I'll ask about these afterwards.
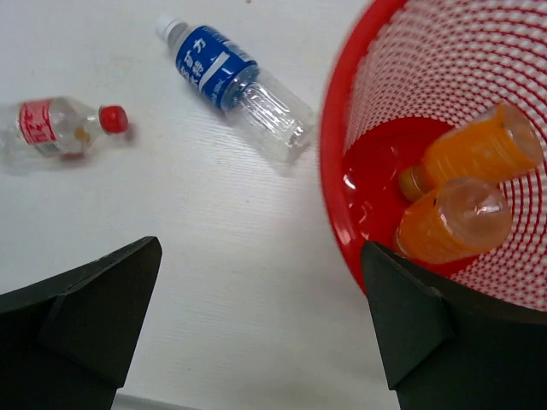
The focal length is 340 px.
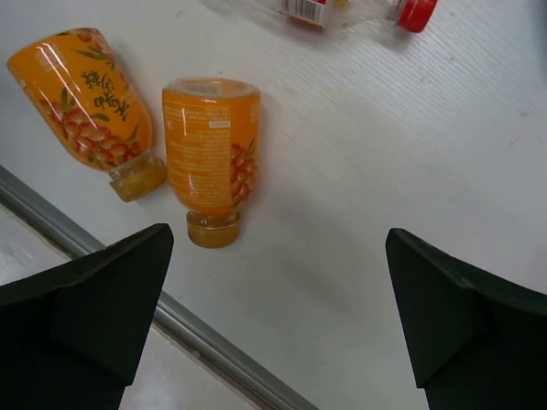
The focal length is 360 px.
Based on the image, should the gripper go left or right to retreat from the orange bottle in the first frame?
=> left
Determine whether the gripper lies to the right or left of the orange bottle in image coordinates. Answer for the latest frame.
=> right
